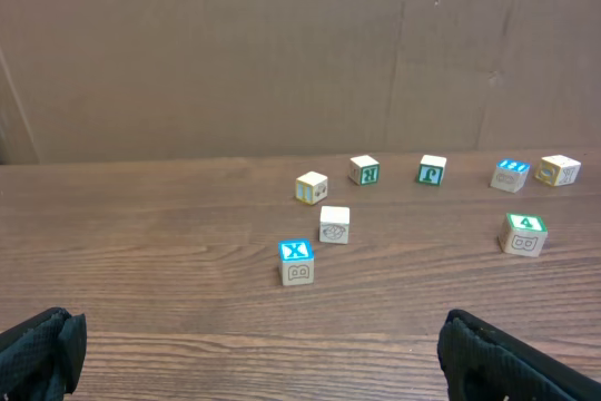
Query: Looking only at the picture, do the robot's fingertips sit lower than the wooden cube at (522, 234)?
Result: yes
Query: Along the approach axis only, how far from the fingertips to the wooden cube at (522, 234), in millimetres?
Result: 232
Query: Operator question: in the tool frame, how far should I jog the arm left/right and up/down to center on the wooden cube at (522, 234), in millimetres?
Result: right by 270 and down by 112
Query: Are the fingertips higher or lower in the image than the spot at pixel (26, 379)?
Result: higher
